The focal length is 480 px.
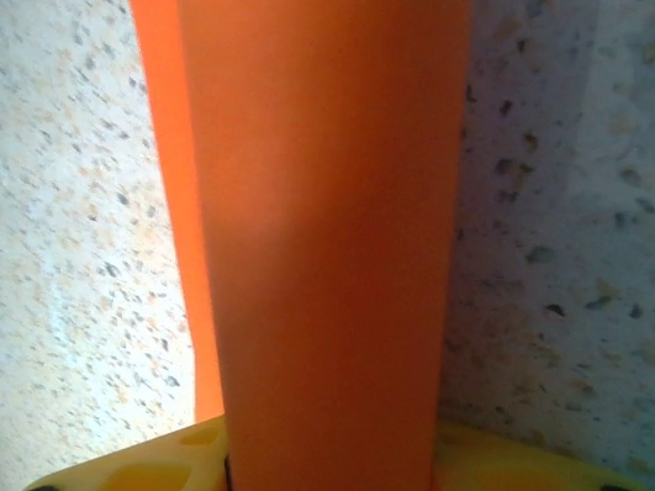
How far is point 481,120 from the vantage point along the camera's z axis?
2.70 inches

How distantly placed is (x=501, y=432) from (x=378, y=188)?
0.173 feet

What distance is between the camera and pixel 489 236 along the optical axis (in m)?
0.072

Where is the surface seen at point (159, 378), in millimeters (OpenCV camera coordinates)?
(-51, 40, 144)

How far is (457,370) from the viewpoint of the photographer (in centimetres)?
8.2

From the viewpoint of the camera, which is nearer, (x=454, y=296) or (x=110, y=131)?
(x=454, y=296)

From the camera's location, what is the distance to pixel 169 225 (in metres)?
0.120

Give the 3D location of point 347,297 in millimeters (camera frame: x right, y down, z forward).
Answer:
(2, 6, 53)

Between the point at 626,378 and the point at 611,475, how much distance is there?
0.013 m

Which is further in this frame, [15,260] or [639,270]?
[15,260]

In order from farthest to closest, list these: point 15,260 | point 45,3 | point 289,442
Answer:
point 15,260 > point 45,3 > point 289,442

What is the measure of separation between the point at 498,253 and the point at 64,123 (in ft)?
0.415

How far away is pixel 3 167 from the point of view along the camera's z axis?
17.3 cm

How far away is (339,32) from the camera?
0.148ft

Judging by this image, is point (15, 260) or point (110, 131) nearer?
point (110, 131)

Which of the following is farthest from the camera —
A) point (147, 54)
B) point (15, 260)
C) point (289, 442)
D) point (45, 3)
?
point (15, 260)

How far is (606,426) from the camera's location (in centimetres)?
6.9

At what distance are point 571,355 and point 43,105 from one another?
0.152 meters

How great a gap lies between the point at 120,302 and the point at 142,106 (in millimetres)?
63

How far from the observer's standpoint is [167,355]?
0.138 m

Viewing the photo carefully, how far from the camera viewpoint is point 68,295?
168 millimetres

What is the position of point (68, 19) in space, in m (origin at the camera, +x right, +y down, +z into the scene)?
(-0.067, -0.058, 0.123)

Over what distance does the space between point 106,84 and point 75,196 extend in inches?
1.63
